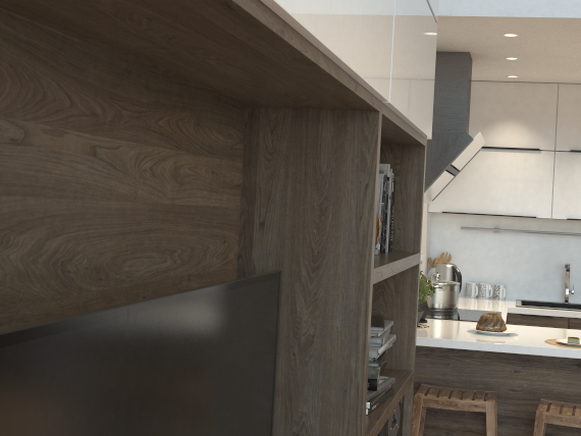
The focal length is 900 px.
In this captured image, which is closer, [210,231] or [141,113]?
[141,113]

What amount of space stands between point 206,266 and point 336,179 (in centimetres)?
37

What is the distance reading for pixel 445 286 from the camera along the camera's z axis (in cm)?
538

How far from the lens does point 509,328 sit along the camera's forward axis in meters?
4.66

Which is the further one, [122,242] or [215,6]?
[122,242]

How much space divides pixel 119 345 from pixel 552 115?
17.8 feet

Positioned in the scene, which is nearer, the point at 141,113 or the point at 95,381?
the point at 95,381

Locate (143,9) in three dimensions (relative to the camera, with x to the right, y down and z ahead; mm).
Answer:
(-173, -247, 1079)

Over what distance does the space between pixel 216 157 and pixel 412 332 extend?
1.32m

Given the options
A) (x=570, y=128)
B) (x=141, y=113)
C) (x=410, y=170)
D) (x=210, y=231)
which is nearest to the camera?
(x=141, y=113)

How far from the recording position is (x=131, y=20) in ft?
3.78

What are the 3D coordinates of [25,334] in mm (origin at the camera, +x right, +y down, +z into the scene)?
(-275, 122, 970)

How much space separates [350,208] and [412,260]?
2.66 feet

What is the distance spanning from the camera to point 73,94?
132cm

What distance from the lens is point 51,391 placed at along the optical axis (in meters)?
1.03

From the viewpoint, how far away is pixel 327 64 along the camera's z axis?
1.48 meters

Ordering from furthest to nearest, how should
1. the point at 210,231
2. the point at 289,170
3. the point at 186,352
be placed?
1. the point at 289,170
2. the point at 210,231
3. the point at 186,352

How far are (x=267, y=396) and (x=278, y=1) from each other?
40.5 inches

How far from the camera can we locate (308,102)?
6.33ft

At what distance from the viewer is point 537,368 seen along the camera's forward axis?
439 centimetres

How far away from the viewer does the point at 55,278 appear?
130 centimetres

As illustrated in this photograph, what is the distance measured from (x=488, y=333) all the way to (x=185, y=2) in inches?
148

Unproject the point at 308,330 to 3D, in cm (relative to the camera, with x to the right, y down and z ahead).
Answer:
(4, 26, 206)
